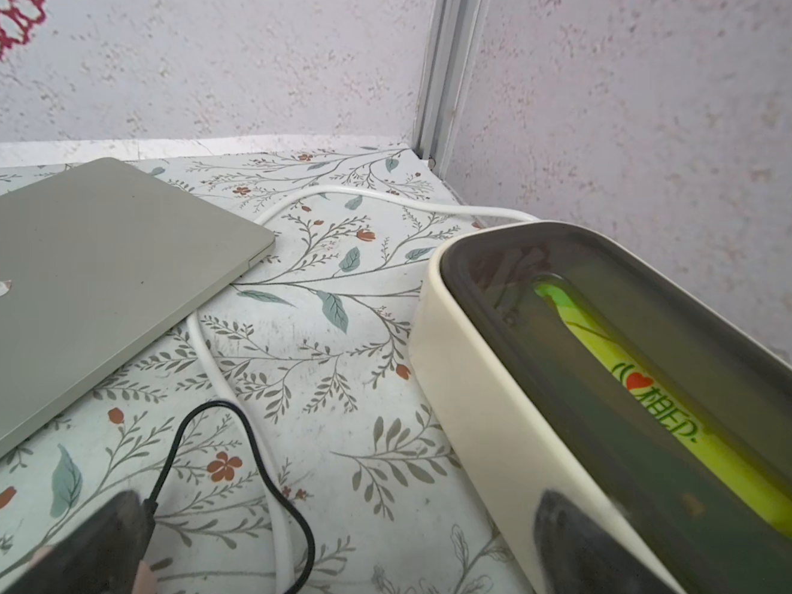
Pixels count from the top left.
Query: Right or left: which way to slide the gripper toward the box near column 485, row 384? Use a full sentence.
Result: In the photo, the box near column 485, row 384 is found to the right of the gripper.
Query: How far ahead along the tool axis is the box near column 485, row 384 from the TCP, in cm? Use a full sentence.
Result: Depth-wise, along the approach, the box near column 485, row 384 lies in front of the fingers by 6.4 cm.
